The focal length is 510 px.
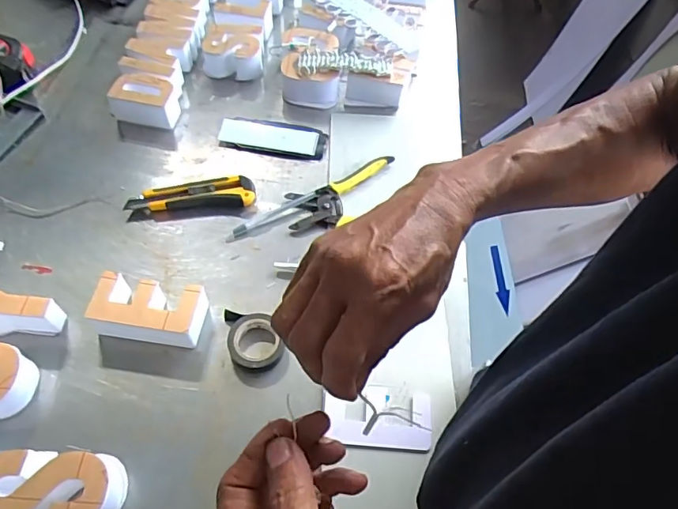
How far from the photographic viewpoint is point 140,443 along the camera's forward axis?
49.8 cm

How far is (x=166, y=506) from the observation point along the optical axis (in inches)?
18.65

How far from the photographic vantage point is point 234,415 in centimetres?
51.2

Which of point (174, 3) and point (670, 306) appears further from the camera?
point (174, 3)

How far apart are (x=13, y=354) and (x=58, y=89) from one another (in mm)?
425

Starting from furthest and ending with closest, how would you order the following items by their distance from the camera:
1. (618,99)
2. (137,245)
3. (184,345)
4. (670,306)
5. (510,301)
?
(510,301), (137,245), (184,345), (618,99), (670,306)

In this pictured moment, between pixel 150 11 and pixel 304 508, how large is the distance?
78.6cm

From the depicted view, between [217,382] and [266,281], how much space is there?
0.130 metres

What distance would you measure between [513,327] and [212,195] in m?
1.015

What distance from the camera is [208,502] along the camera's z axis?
0.476 m

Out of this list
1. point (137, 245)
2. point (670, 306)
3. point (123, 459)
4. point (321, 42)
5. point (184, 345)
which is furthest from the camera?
point (321, 42)

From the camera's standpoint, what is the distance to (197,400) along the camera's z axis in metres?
0.520

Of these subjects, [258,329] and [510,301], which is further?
[510,301]

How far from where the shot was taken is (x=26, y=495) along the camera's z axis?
1.423 feet

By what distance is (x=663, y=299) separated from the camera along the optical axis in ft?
0.796

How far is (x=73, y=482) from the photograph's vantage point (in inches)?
17.41

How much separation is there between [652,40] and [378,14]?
971mm

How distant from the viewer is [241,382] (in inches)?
21.18

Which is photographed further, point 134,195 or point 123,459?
point 134,195

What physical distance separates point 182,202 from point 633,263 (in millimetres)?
506

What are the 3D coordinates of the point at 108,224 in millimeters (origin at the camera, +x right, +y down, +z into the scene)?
(-285, -38, 630)

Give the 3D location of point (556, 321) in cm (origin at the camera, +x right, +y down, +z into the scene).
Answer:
(14.7, 4.5, 34.3)

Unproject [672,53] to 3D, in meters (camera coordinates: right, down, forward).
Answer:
(0.840, -0.507, 1.285)
